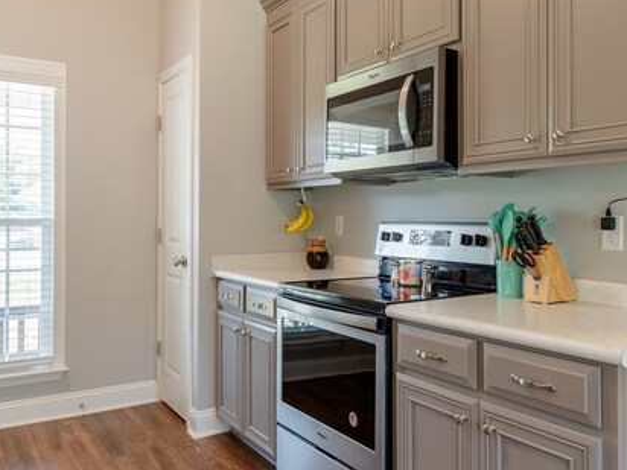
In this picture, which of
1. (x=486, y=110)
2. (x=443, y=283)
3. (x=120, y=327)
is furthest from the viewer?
(x=120, y=327)

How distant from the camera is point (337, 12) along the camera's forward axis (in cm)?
280

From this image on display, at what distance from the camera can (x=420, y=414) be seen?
190cm

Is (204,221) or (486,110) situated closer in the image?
(486,110)

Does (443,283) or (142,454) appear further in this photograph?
(142,454)

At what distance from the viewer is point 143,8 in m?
3.81

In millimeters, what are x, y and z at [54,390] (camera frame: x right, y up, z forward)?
(-1536, -917, 3631)

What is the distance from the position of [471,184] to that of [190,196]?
1.61 meters

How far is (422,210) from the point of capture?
278 cm

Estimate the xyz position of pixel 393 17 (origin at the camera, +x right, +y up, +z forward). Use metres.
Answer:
(0.33, 0.90, 2.44)

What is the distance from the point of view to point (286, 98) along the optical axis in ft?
10.7

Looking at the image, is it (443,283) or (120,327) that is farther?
(120,327)

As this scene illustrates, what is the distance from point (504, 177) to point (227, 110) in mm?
1676

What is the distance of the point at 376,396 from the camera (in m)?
2.05

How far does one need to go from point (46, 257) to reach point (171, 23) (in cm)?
160

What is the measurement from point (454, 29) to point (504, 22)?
0.23 meters

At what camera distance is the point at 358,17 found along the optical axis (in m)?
2.67

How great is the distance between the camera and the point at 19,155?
346cm

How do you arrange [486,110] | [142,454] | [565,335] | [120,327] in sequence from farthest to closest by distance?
[120,327] → [142,454] → [486,110] → [565,335]

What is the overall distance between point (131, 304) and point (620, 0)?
3171 millimetres

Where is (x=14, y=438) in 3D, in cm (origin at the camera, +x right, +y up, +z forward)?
(-161, -109, 331)

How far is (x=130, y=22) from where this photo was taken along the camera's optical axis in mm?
3772

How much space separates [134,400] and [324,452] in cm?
191
